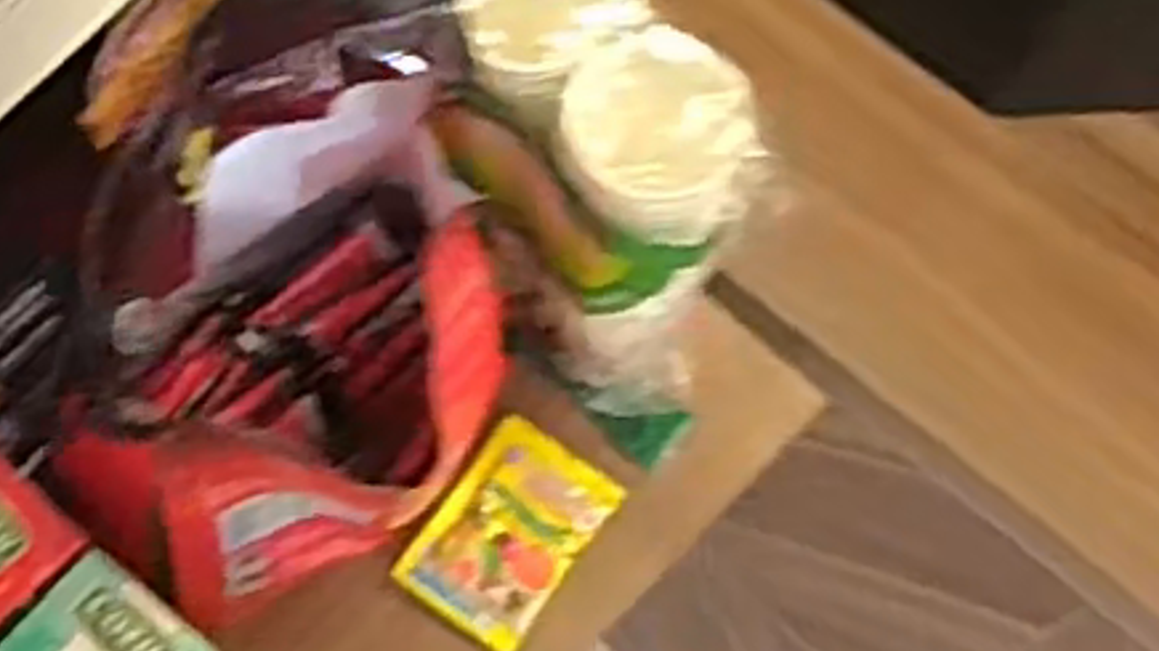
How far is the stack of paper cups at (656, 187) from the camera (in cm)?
67.9
